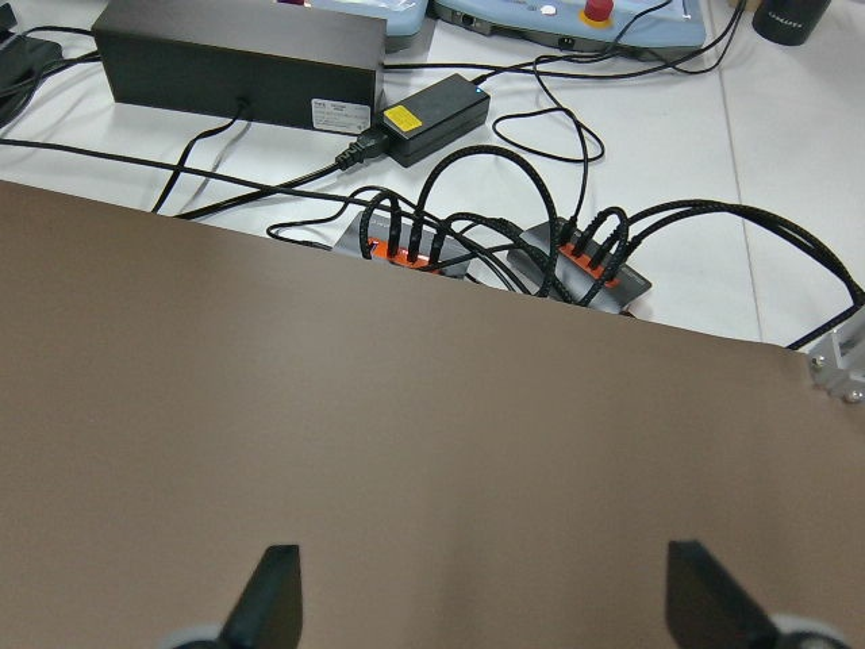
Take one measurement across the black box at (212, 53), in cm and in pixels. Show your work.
True span ≈ 21.8 cm
Opposite edges: (94, 37), (381, 77)
Apparent span = sqrt((381 - 94)^2 + (77 - 37)^2) = 290 px
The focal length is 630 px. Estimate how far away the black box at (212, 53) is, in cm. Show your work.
Distance from the camera = focal length * true span / apparent span = 630 * 21.8 / 290 = 47.4 cm
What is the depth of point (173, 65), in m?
0.492
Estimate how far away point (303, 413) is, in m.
0.315
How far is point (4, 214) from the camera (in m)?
0.362
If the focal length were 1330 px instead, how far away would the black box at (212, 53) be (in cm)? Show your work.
Distance from the camera = focal length * true span / apparent span = 1330 * 21.8 / 290 = 100.0 cm
